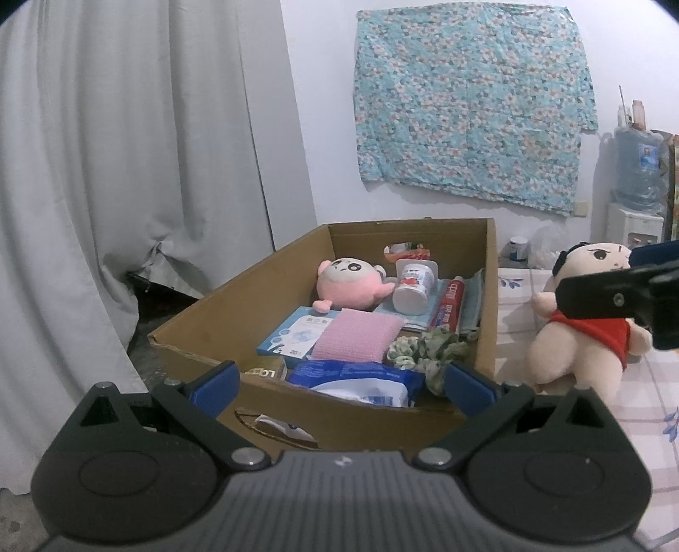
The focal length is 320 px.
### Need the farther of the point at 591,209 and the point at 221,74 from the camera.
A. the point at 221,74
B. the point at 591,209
B

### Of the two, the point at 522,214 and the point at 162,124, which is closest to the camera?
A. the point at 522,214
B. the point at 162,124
B

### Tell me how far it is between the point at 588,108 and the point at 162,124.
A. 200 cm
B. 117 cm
A

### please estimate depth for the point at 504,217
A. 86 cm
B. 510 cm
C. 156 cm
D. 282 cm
C

